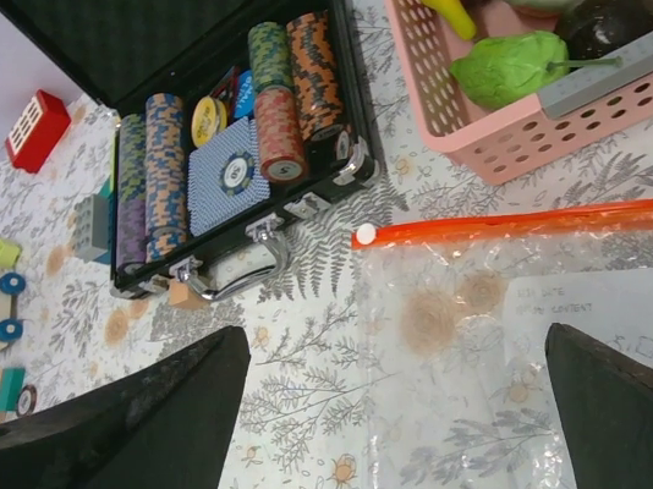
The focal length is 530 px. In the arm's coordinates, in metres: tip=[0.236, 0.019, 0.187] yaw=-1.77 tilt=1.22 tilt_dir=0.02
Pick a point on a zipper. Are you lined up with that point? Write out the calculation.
Zipper: at (585, 219)
Where the gripper would land if lowered vertically: (570, 379)
Error right in the picture ≈ 0.019 m
Error up in the picture ≈ 0.091 m
Picture right, in the arm's axes = (cos(yaw), sin(yaw)) = (cos(-1.77), sin(-1.77)) = (-0.198, -0.980)
Picture up, in the arm's axes = (-sin(yaw), cos(yaw)) = (0.980, -0.198)
Move = error right * picture right + error up * picture up = 0.019 * (-0.198, -0.980) + 0.091 * (0.980, -0.198) = (0.085, -0.037) m
Target = tip + move = (0.236, 0.019) + (0.085, -0.037) = (0.321, -0.018) m
Length of the move = sqrt(0.085^2 + (-0.037)^2) = 0.093 m
Lined up (within 0.02 m)? 0.093 >= 0.02, so no
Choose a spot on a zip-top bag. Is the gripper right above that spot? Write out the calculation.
Zip-top bag: at (462, 386)
Where the gripper would land if lowered vertically: (570, 379)
Error right in the picture ≈ -0.067 m
Error up in the picture ≈ 0.000 m
Picture right, in the arm's axes = (cos(yaw), sin(yaw)) = (cos(-1.77), sin(-1.77)) = (-0.198, -0.980)
Picture up, in the arm's axes = (-sin(yaw), cos(yaw)) = (0.980, -0.198)
Move = error right * picture right + error up * picture up = -0.067 * (-0.198, -0.980) + 0.000 * (0.980, -0.198) = (0.013, 0.066) m
Target = tip + move = (0.236, 0.019) + (0.013, 0.066) = (0.249, 0.085) m
Length of the move = sqrt(0.013^2 + 0.066^2) = 0.067 m
Lined up (within 0.02 m)? 0.067 >= 0.02, so no
